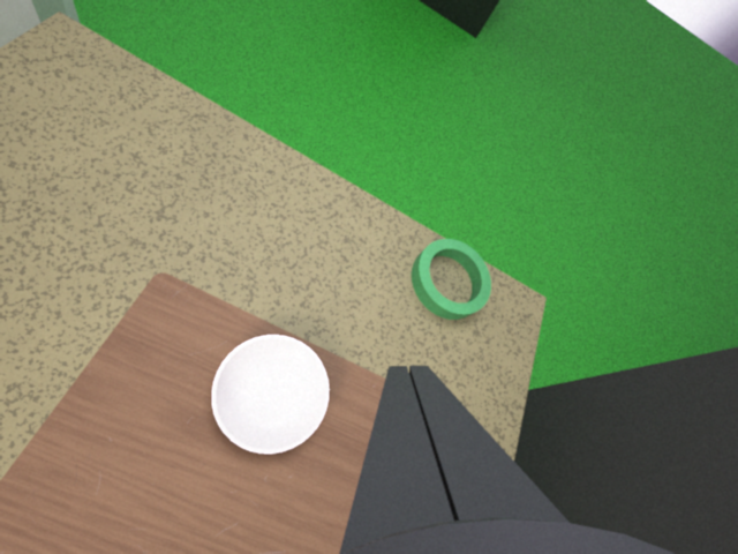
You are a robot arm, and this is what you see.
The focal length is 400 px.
Input: Find the depth of the bowl at (270,394). Tell me briefly.
Output: That's 15.9 inches.
Input: Find the depth of the surface at (147,305). Tell me briefly.
Output: That's 15.8 inches.
Input: Find the depth of the surface at (44,39). Tell me briefly.
Output: That's 18.8 inches.
